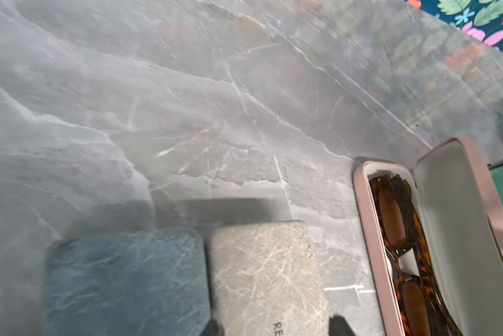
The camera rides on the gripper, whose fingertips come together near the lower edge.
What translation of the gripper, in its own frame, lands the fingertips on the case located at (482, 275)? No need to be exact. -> 0.14 m right, then 0.06 m down, then 0.08 m forward.
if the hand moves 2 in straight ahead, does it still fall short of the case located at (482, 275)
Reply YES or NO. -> YES.
